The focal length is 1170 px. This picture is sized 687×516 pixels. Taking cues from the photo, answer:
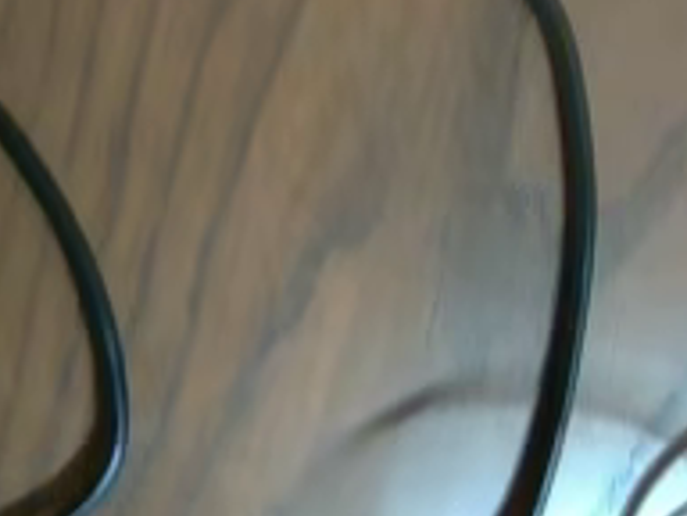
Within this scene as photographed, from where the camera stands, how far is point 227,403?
0.218m

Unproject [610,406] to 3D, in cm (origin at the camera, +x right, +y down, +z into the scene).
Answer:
(5.2, 2.9, 23.0)

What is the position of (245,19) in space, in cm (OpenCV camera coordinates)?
(-1.8, -4.1, 20.9)

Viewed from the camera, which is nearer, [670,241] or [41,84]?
[41,84]

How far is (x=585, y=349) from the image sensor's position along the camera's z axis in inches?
8.96

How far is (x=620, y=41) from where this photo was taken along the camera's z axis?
0.723ft

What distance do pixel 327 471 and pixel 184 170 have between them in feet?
0.208

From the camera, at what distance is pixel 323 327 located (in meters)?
0.219

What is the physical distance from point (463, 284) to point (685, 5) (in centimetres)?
6.4

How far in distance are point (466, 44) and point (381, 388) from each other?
0.065 meters

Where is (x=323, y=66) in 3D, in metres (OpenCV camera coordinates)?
(-0.004, -0.034, 0.213)

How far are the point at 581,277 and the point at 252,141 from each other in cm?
6.8

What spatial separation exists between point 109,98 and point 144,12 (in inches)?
0.63

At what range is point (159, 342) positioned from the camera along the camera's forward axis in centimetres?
21.5

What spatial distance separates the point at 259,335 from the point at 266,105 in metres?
0.042

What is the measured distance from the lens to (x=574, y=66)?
22.0 cm

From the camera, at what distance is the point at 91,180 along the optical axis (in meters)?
0.209

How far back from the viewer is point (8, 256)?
0.208m

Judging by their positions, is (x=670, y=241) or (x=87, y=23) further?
(x=670, y=241)

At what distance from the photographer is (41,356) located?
0.694 ft
